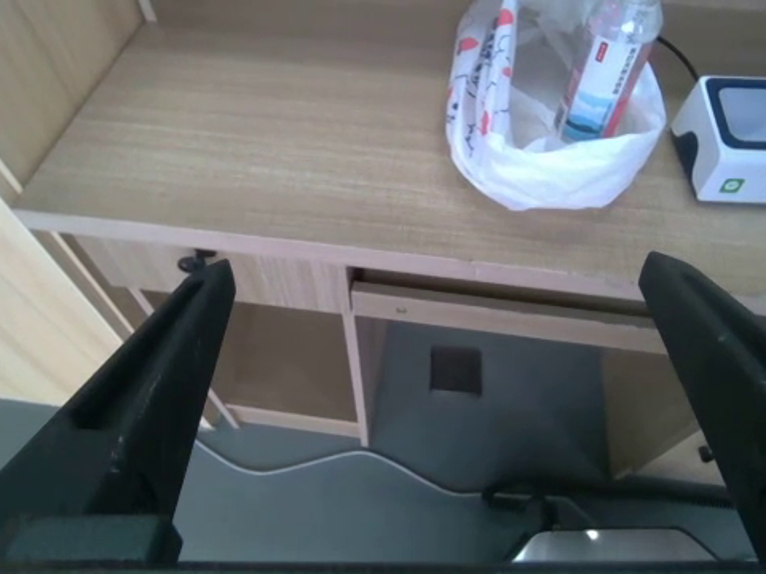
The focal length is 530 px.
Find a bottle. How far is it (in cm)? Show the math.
Position in the image: (621, 26)
Edge pixels: (577, 55), (635, 81)
Apparent span = √((635 - 577)² + (81 - 55)²) = 64 px
True span ≈ 5.2 cm
Distance from the camera = focal length · true span / apparent span = 530 · 5.2 / 64 = 43.1 cm
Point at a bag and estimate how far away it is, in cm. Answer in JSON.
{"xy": [533, 172], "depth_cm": 43.7}
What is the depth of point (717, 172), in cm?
48.0
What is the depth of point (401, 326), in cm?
124.8
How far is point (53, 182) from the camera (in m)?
0.51
